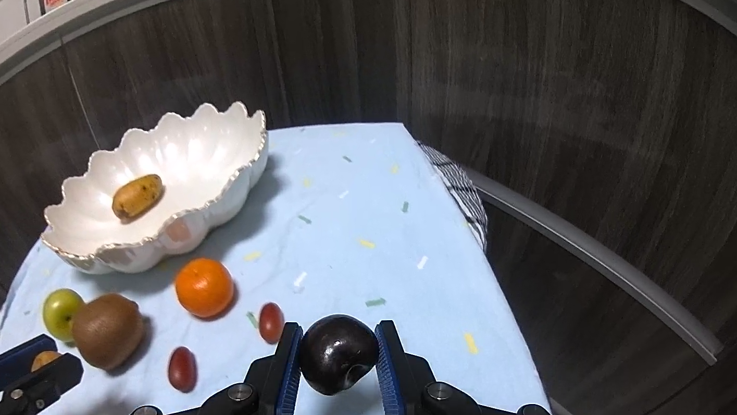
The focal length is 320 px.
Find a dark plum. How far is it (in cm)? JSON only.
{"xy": [339, 354], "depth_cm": 10.1}
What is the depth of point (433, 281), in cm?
22.8
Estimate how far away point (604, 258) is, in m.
0.295
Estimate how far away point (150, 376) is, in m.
0.192
